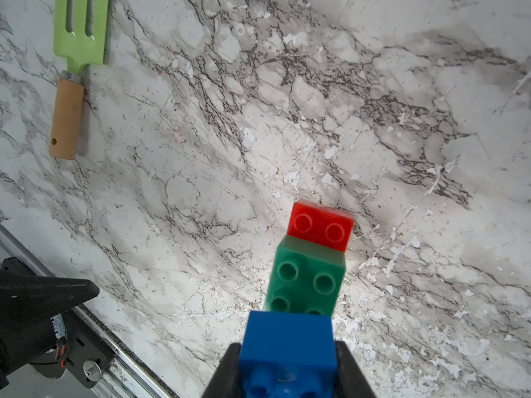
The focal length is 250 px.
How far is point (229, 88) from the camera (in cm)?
24.2
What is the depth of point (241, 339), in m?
0.285
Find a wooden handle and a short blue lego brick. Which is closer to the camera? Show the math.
Wooden handle: pixel (69, 90), depth ~ 26.7 cm
Short blue lego brick: pixel (287, 354), depth ~ 8.0 cm
Depths: 8.0 < 26.7
Answer: short blue lego brick
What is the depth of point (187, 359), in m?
0.308
